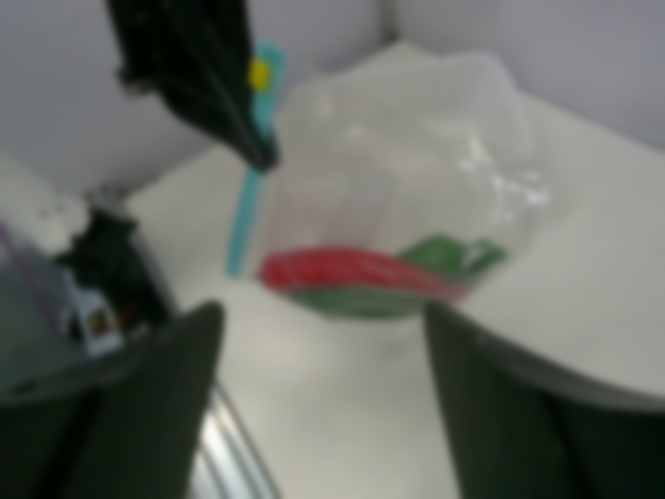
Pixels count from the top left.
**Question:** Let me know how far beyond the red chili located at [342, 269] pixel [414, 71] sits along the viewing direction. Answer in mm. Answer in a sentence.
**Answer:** Relative to the camera, pixel [414, 71] is deeper than the red chili located at [342, 269] by 398 mm.

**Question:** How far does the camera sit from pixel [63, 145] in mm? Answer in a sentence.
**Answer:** The picture puts pixel [63, 145] at a depth of 721 mm.

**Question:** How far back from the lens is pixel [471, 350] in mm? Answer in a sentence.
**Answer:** Pixel [471, 350] sits 102 mm from the camera.

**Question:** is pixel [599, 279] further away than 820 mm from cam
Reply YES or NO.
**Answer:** NO

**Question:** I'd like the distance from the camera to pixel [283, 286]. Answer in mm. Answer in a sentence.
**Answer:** The camera is separated from pixel [283, 286] by 300 mm.

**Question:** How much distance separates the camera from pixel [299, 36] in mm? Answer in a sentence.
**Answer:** The depth of pixel [299, 36] is 858 mm.

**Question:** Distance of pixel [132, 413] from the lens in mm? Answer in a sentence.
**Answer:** The distance from the camera to pixel [132, 413] is 81 mm.

